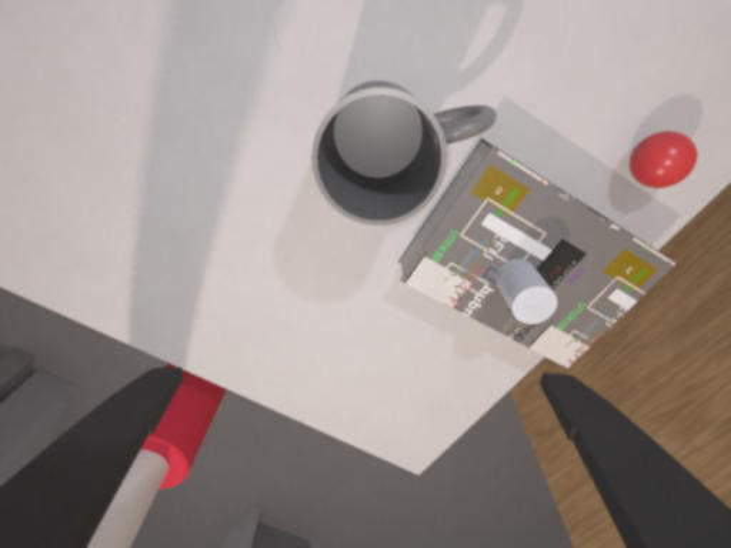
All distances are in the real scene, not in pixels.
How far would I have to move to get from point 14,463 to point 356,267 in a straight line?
1510 millimeters

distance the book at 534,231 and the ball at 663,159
It's about 93 millimeters.

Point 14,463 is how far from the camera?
Roughly 1248 millimeters.

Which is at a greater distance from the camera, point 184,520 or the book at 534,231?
The more distant is point 184,520.

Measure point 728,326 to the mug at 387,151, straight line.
Somewhere around 526 millimeters.

